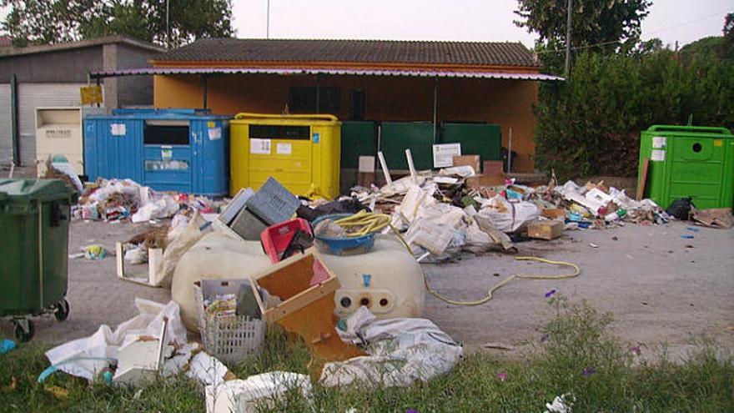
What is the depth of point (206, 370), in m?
4.785
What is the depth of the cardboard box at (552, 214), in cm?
1185.9
